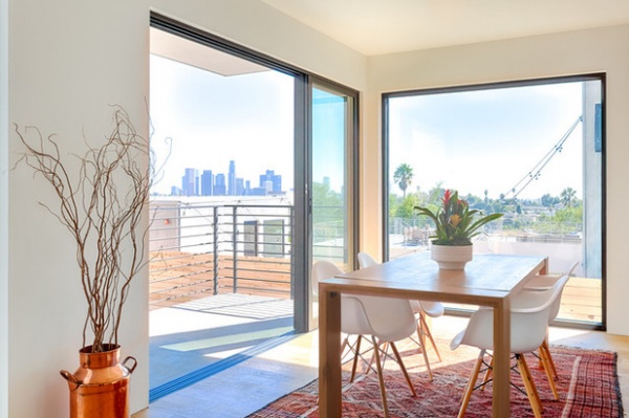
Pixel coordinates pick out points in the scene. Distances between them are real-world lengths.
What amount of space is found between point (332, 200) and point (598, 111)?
249cm

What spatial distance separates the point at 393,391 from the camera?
3.28 m

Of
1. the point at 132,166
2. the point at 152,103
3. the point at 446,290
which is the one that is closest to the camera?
the point at 446,290

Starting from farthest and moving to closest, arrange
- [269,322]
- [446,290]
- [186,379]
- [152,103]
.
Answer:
1. [269,322]
2. [152,103]
3. [186,379]
4. [446,290]

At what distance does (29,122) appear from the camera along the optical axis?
7.95ft

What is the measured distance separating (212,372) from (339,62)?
119 inches

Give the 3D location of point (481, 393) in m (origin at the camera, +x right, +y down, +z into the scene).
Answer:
(0.98, 1.08, 3.22)

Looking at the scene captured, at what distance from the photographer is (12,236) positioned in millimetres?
2352

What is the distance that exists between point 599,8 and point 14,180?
421cm

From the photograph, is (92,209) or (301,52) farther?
(301,52)

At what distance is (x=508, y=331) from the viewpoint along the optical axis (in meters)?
2.38

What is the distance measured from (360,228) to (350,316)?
8.77 feet

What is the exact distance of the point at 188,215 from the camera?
546cm

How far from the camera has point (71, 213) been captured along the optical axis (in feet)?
8.57

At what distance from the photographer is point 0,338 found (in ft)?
7.16

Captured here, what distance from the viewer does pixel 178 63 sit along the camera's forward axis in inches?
196

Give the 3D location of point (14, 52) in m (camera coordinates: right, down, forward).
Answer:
(-1.28, -0.66, 2.34)

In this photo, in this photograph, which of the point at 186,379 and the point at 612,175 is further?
the point at 612,175

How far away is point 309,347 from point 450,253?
159 centimetres

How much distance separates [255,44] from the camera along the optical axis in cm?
393

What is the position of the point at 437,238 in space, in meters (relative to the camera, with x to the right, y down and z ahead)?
(0.72, 0.17, 3.23)

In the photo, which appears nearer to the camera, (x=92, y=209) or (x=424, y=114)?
(x=92, y=209)

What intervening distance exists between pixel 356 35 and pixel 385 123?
3.80 feet
